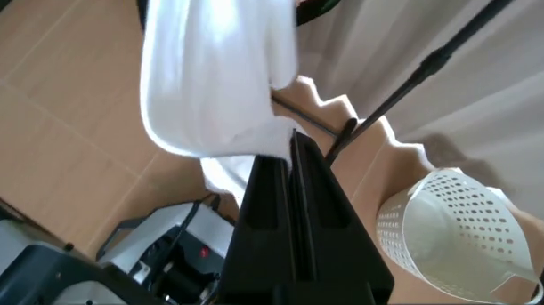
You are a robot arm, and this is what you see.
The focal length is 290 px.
Tell me the distance between the camera and the surface at (62, 141).

127 cm

What is the direct line distance between the surface at (485, 181) and the surface at (86, 159)?

177 cm

Range to the surface at (86, 159)?

126 cm

Which one's nearer, the surface at (451, 259) or the surface at (137, 68)?

The surface at (451, 259)

